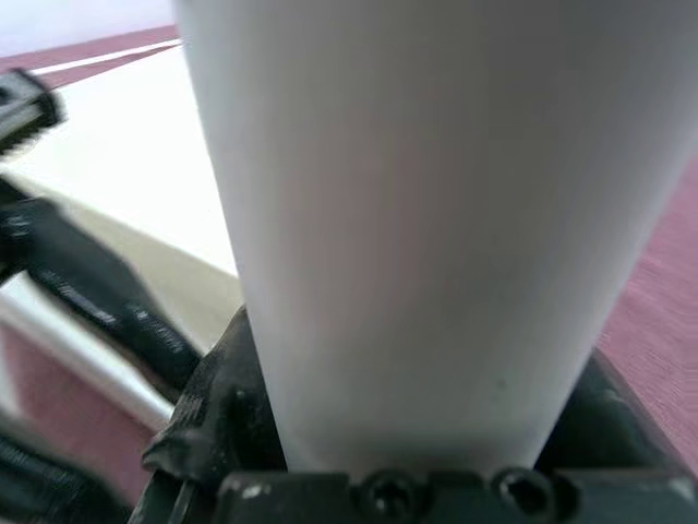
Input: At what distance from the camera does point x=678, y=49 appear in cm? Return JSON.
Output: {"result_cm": 4.2}
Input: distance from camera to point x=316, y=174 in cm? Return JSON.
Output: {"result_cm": 5.0}
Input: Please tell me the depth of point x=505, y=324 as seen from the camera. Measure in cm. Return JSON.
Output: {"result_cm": 5.8}
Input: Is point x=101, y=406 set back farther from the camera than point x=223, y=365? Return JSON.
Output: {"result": true}
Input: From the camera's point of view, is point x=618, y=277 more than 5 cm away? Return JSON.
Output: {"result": true}
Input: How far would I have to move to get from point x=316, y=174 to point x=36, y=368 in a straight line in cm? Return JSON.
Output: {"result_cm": 21.4}
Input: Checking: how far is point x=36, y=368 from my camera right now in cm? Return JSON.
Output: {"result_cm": 19.9}
